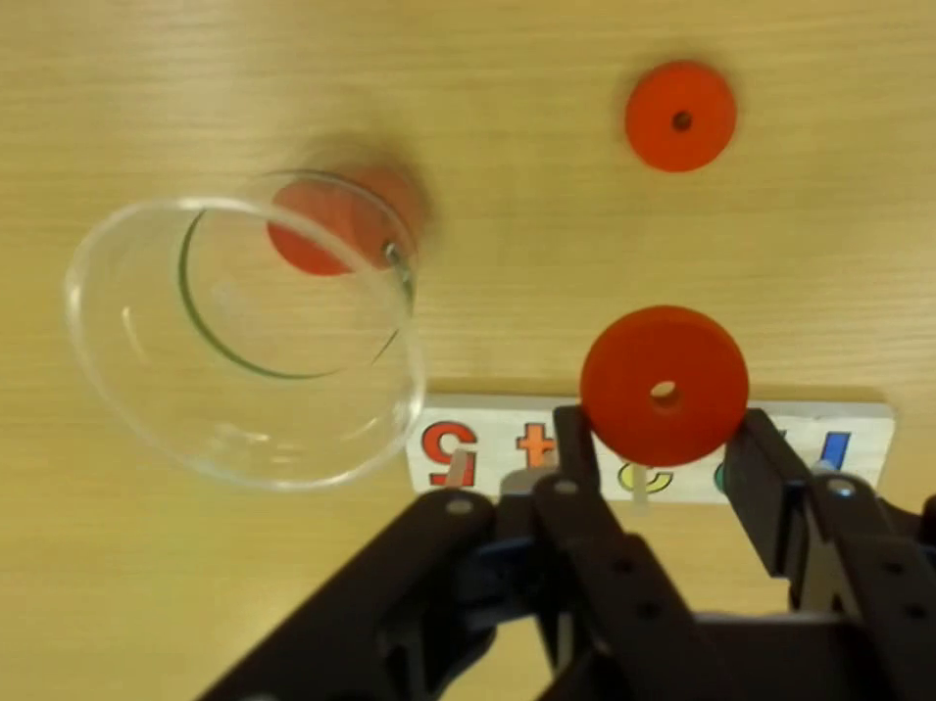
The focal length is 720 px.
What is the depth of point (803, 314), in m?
0.29
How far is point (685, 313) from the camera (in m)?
0.16
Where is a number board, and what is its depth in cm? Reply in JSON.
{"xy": [491, 424], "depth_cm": 32.9}
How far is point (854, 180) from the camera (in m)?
0.26
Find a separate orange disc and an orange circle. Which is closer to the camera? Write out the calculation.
Separate orange disc: at (665, 383), depth ≈ 15.9 cm
Orange circle: at (682, 109), depth ≈ 24.2 cm
Compare the depths: 15.9 < 24.2
Answer: separate orange disc
